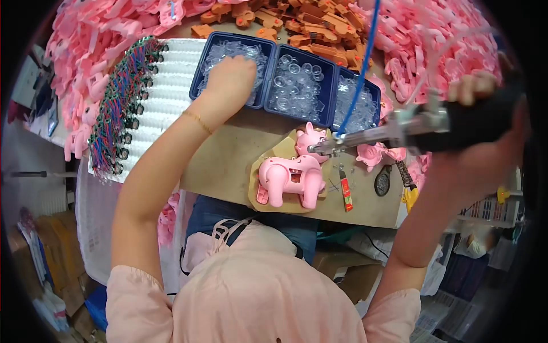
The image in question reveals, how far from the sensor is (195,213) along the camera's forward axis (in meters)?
0.451

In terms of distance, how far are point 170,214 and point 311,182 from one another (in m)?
0.850

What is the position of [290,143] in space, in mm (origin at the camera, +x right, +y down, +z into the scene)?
(42, -58, 328)

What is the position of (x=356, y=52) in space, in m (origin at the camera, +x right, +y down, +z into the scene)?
(0.245, -0.338, 0.354)

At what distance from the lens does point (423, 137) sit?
0.091m

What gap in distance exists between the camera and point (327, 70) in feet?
1.120

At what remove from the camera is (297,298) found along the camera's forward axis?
0.199 metres

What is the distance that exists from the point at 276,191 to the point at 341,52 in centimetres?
38.7

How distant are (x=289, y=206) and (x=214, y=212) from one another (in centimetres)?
20.2

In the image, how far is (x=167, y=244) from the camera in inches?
32.52

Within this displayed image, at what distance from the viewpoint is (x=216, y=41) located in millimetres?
279

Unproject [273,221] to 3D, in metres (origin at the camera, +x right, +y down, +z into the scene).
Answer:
(0.015, 0.128, 0.473)

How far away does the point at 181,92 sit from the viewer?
303 millimetres

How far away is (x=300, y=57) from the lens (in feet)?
1.062

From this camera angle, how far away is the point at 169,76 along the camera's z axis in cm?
29.1
